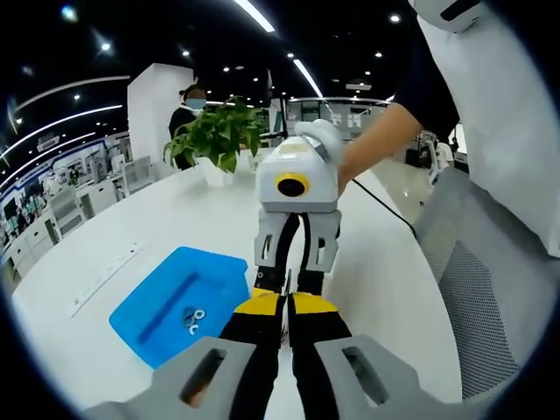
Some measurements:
Depth estimate for the leafy pot plant seen at <214, 141>, please. 0.56 meters
What is the depth value of pixel <192, 64>? 2.48 meters
the camera and pixel <291, 225> less than 0.09 meters apart? no
Is pixel <153, 223> nearer to the camera than pixel <419, 164>, or the other way round? pixel <153, 223>
Measure how far pixel <324, 226> and the leafy pot plant seen at <214, 141> are from each other. 0.53 meters
What's the straight distance from pixel <153, 223> over to pixel <291, 225>? 0.45 meters
